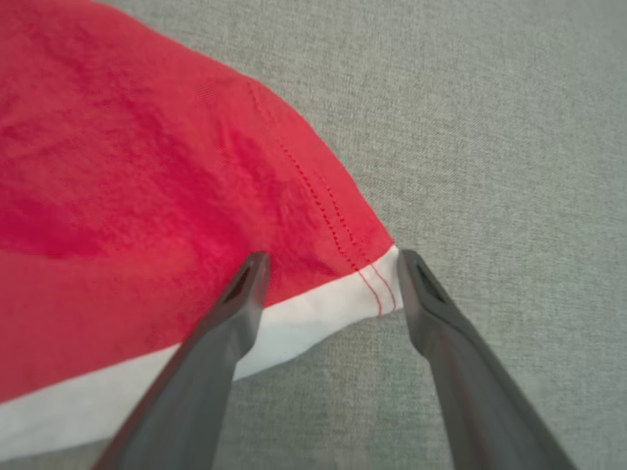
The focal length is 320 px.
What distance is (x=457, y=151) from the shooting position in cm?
13.3

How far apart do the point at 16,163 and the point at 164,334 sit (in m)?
0.07

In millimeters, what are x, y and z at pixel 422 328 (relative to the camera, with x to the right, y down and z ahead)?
(28, 24, 82)

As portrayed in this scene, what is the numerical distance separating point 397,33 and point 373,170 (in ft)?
0.23

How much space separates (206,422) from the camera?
6.5 centimetres

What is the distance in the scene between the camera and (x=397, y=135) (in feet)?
0.42

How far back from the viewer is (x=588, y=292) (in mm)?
133

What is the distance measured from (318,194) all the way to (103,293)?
0.236 ft

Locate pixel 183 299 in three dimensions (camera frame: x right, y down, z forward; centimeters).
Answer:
(-3.9, 2.0, 9.9)

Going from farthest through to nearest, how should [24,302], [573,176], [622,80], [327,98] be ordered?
1. [622,80]
2. [573,176]
3. [327,98]
4. [24,302]

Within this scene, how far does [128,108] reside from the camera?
0.344 feet

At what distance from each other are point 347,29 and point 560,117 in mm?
112

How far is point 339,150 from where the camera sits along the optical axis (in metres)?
0.12

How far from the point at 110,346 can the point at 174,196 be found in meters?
0.05

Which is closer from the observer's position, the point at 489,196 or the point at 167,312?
the point at 167,312

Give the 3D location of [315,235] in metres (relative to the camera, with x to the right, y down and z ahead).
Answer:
(0.001, 0.000, 0.106)

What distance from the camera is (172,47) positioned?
0.11 m

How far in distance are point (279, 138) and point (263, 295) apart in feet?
0.17

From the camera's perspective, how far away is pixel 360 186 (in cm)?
12.0

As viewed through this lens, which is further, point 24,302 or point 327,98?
point 327,98

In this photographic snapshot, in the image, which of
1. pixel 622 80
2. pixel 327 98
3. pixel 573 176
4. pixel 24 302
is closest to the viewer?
pixel 24 302

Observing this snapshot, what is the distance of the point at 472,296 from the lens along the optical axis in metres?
0.12

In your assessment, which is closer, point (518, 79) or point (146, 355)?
point (146, 355)
